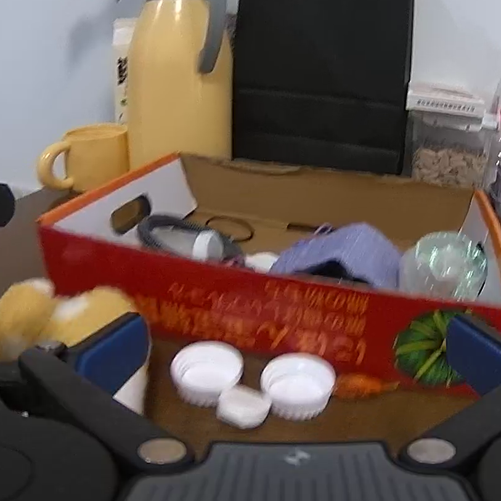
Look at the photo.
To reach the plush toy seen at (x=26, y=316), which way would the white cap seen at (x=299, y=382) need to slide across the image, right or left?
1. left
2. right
1

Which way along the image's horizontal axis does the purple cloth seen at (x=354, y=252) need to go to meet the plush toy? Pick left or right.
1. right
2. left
2

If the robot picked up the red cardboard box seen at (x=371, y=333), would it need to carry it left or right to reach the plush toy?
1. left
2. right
1

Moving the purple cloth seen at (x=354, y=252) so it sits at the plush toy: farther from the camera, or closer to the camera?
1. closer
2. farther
1

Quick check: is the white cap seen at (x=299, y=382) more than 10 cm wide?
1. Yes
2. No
2

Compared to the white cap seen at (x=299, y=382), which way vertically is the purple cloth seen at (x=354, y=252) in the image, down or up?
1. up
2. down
1

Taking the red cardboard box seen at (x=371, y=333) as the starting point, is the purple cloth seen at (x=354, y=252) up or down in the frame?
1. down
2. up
2

